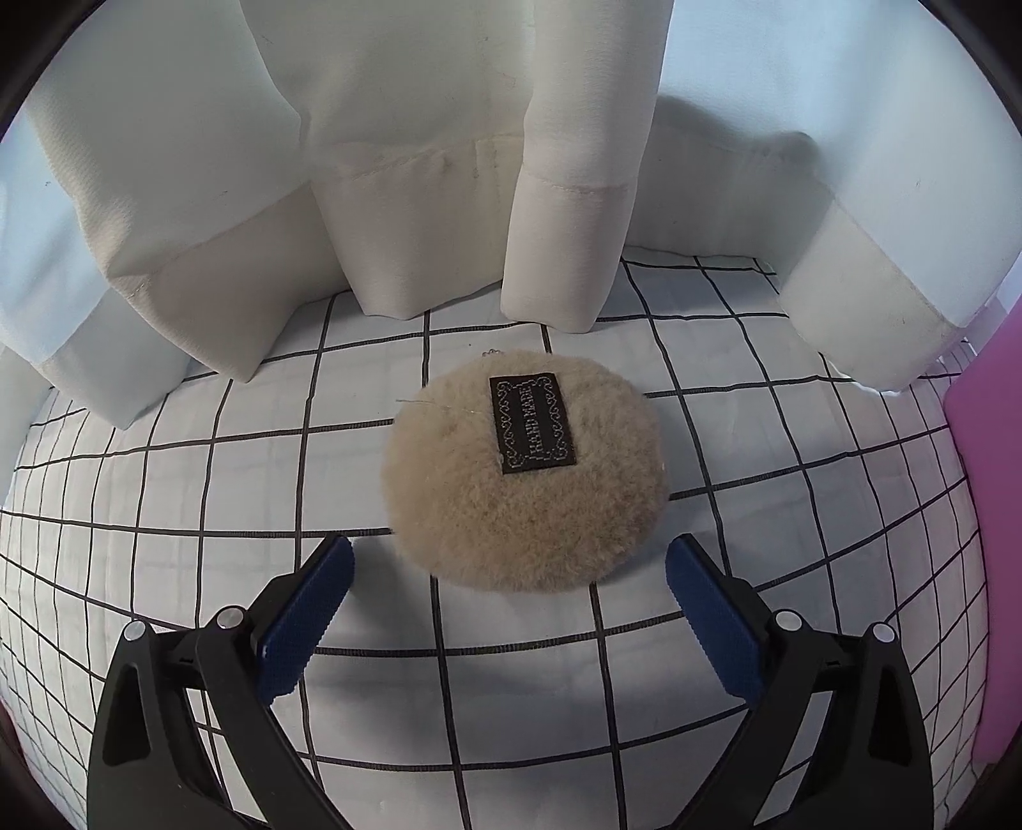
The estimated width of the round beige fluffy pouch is 0.07 m.
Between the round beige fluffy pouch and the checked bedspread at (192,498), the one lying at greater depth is the checked bedspread.
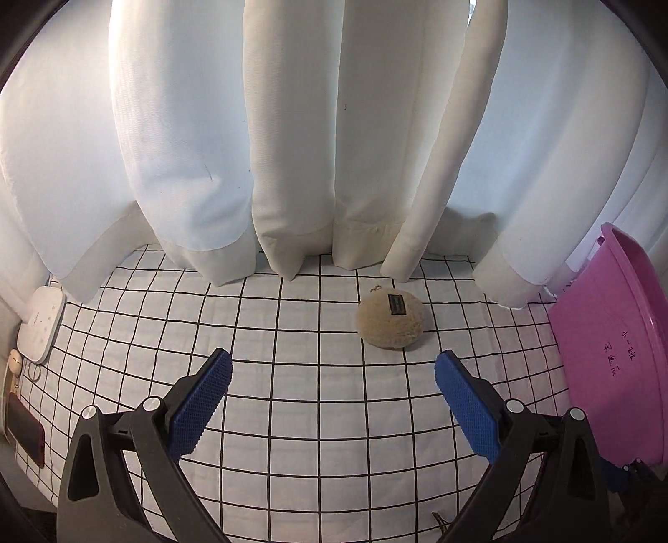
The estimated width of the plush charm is 0.07 m.
